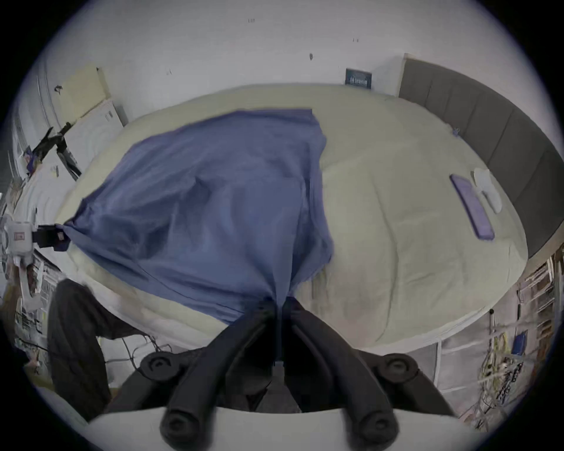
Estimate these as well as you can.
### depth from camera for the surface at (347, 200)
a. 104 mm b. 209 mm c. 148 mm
b. 209 mm

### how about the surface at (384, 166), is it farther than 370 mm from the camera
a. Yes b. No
b. No

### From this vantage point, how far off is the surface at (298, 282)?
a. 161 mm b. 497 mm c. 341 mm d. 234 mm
a. 161 mm

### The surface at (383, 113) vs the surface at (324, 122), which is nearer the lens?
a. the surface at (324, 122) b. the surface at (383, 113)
a. the surface at (324, 122)

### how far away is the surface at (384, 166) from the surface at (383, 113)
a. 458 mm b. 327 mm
b. 327 mm

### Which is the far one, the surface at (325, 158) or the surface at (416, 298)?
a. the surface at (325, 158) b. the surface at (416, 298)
a. the surface at (325, 158)

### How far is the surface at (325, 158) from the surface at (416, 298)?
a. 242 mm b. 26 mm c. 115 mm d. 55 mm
a. 242 mm

